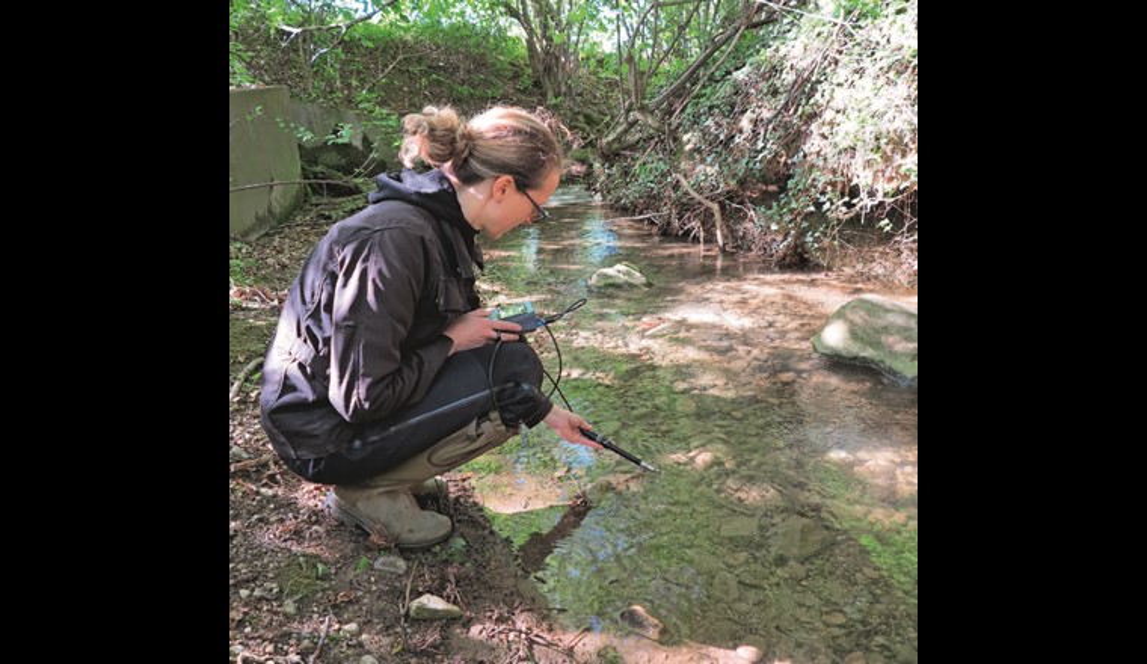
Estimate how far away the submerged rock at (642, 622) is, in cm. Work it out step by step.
Edge pixels: (624, 608), (661, 637)
Real size ≈ 12.7 cm
Apparent size = √((661 − 624)² + (637 − 608)²) = 47 px
Focal length ≈ 680 px
Depth = focal length × real size / apparent size = 680 × 12.7 / 47 = 183.7 cm
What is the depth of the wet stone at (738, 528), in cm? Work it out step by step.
Edge pixels: (719, 527), (758, 526)
Real size ≈ 12.9 cm
Apparent size = √((758 − 719)² + (527 − 526)²) = 39 px
Depth = focal length × real size / apparent size = 680 × 12.9 / 39 = 224.9 cm
